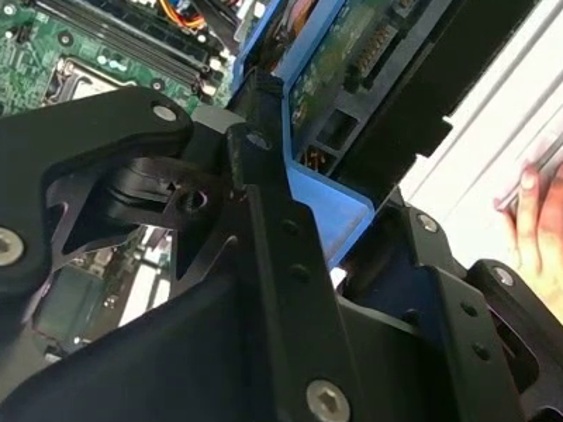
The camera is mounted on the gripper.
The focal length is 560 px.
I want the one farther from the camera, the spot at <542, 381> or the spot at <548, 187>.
The spot at <548, 187>
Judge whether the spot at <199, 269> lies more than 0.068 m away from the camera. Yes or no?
Yes
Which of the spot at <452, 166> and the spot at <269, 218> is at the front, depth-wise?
The spot at <269, 218>
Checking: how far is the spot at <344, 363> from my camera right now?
0.075 m
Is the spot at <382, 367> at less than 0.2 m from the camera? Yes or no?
Yes
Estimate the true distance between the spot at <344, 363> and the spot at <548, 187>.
0.472 m
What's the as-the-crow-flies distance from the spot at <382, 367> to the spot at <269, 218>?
0.029 m
